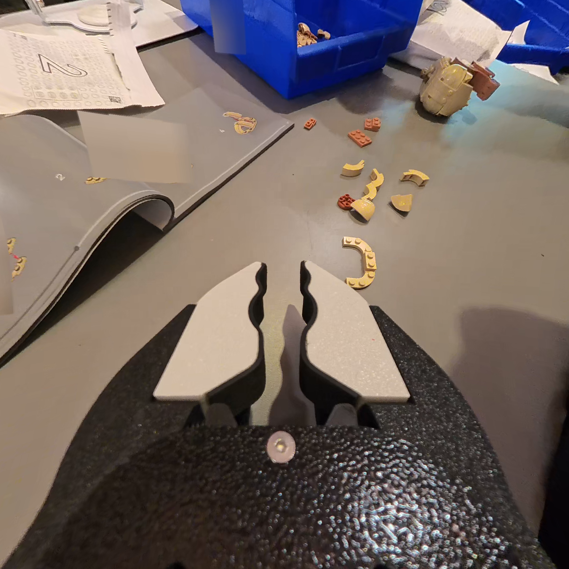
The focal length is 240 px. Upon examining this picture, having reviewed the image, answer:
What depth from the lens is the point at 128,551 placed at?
1.46 inches

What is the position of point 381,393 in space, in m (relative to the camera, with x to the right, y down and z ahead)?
(0.026, 0.029, 0.063)

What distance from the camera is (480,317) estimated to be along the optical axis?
18.4cm

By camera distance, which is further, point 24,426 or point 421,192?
point 421,192

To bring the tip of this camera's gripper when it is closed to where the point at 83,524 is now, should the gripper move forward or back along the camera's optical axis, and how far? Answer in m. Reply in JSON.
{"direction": "back", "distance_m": 0.103}

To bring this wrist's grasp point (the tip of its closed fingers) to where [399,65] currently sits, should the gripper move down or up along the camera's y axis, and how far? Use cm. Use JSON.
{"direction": "up", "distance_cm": 32.7}

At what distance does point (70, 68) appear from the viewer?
0.267 meters

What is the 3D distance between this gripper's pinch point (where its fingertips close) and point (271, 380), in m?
0.073

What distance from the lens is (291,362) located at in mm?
157

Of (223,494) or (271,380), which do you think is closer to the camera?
(223,494)

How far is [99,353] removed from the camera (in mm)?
149

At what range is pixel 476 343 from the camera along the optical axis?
17.4 centimetres

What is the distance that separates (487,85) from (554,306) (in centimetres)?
26.3

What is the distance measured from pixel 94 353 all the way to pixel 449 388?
0.605 feet

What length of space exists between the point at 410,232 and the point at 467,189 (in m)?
0.099

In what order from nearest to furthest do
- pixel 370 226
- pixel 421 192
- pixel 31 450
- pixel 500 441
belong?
pixel 31 450
pixel 500 441
pixel 370 226
pixel 421 192

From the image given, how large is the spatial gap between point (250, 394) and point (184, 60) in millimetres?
431

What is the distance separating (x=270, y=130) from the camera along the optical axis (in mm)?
262

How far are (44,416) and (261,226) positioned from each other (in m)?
0.183

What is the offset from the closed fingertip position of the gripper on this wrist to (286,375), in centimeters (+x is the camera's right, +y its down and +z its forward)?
(0.2, 7.0, 1.1)

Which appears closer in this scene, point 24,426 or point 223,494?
point 223,494

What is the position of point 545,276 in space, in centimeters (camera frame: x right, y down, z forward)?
(22.6, -0.7, 20.7)

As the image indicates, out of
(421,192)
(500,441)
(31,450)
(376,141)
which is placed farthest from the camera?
(376,141)

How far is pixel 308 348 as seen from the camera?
0.075m

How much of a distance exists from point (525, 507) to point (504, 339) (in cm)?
9.9

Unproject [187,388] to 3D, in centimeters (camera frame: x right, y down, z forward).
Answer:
(-2.6, 2.8, 6.4)

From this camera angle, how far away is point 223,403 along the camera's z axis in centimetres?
6.5
